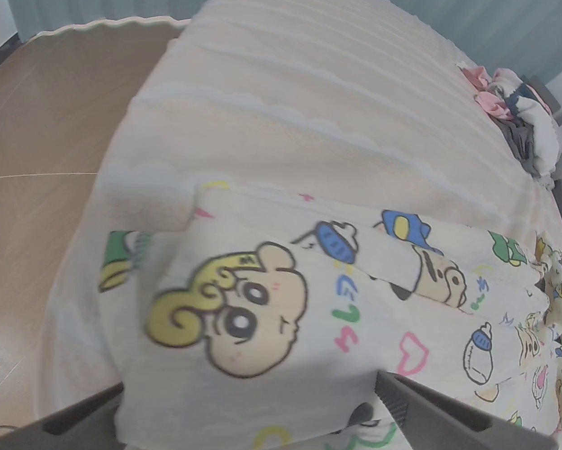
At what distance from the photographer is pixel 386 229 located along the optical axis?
12.3 centimetres

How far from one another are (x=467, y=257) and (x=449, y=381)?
8.5cm

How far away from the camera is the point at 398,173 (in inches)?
6.40

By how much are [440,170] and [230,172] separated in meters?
0.182

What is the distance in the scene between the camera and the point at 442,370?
0.086 meters

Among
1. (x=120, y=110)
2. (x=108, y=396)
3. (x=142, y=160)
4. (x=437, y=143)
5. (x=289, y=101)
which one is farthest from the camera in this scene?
(x=120, y=110)

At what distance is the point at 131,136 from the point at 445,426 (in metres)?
0.193

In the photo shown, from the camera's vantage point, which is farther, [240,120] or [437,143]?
[437,143]

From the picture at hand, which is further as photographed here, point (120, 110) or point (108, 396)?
point (120, 110)

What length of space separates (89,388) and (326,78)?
264 mm

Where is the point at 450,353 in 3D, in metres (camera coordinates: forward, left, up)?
(0.090, -0.086, -0.060)

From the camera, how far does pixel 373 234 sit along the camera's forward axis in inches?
3.80

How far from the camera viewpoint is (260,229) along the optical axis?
0.274 ft

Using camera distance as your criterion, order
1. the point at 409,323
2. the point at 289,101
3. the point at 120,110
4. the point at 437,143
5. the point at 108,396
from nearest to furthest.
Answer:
the point at 108,396 → the point at 409,323 → the point at 289,101 → the point at 437,143 → the point at 120,110

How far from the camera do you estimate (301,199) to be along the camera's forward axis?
110mm

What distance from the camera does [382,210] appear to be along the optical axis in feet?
0.421

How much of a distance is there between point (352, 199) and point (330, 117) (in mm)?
73

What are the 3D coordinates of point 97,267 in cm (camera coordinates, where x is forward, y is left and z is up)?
(8.5, 8.1, -1.6)

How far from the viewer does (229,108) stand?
0.475ft

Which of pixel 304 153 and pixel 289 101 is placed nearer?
pixel 304 153

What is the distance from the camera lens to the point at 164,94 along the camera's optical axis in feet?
0.467

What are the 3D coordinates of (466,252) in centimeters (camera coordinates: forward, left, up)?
(13.7, -12.8, -1.5)

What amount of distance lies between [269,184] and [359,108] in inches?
4.87
